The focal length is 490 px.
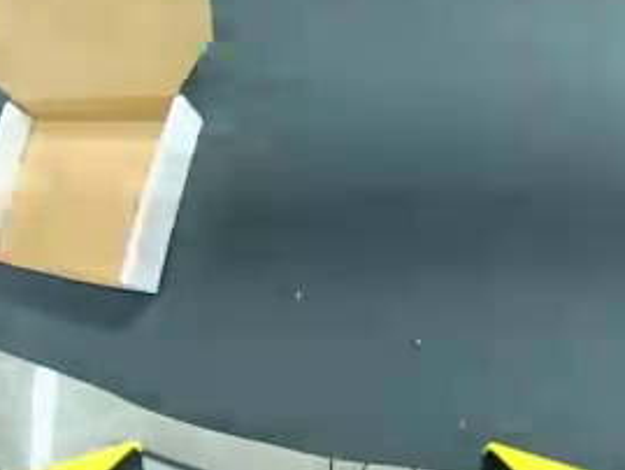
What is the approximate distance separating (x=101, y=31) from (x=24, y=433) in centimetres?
134.4

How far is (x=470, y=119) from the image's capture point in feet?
1.103

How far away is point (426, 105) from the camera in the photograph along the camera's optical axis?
0.345 metres

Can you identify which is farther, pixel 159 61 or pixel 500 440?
pixel 159 61

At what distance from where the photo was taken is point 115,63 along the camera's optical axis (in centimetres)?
33.2

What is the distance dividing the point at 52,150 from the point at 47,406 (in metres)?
1.096

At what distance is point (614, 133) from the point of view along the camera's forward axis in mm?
313

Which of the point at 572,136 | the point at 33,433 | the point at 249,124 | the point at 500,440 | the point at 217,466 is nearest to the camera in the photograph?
the point at 500,440

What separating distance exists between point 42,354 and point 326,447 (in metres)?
0.253

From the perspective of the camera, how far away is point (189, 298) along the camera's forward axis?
1.140 feet

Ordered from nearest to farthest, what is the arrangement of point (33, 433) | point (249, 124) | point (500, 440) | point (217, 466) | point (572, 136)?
1. point (500, 440)
2. point (572, 136)
3. point (249, 124)
4. point (217, 466)
5. point (33, 433)

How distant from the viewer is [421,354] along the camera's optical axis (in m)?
0.308

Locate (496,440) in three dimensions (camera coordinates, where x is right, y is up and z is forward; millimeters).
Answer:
(122, -134, 285)

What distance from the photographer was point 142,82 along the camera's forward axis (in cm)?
33.7

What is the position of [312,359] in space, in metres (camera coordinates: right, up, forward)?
(0.000, -0.084, 0.321)

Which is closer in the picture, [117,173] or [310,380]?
[310,380]

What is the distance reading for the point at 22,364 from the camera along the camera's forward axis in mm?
1238

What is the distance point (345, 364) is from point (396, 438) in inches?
2.41

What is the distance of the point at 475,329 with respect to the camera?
0.999 feet

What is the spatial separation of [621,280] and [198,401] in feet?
1.029

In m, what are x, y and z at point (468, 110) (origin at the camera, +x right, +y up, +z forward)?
(0.114, 0.092, 0.338)

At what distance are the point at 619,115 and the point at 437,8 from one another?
0.169 m

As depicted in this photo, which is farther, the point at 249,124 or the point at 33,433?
the point at 33,433
